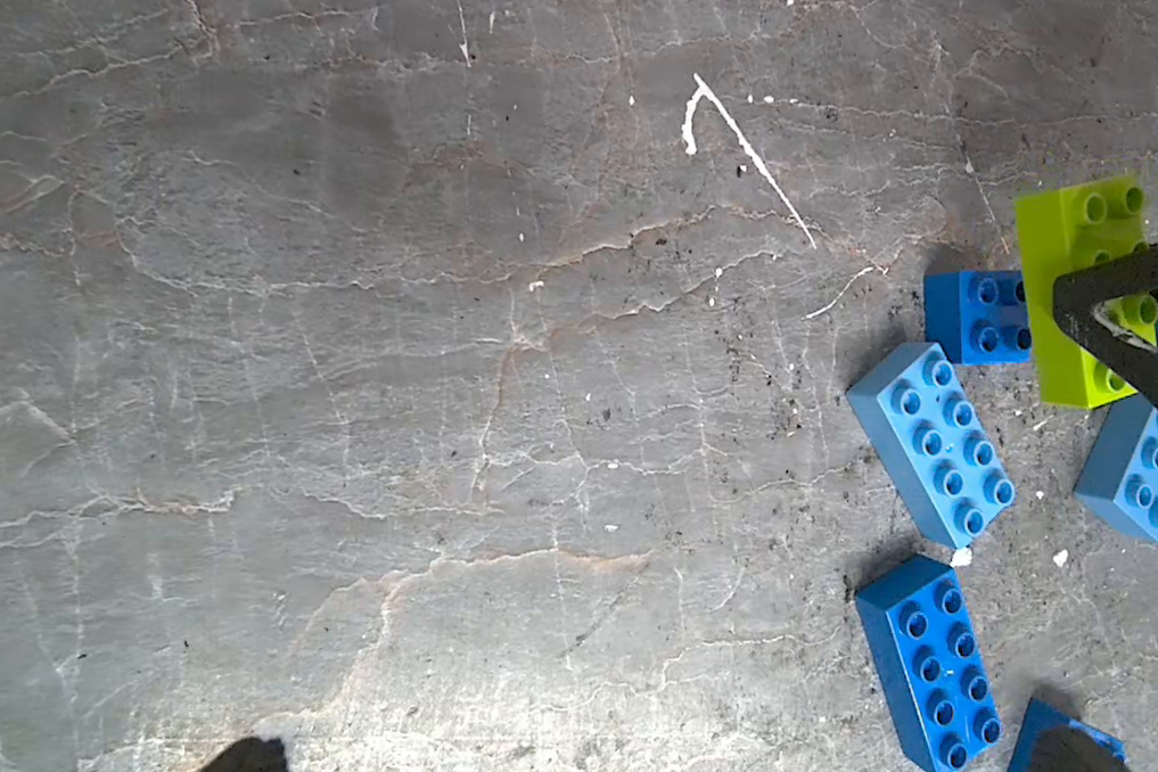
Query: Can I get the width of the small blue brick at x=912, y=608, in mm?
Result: 35 millimetres
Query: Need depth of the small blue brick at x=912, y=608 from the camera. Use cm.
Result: 26 centimetres
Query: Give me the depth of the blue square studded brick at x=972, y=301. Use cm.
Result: 27 centimetres
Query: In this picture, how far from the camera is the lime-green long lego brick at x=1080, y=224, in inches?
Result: 9 inches
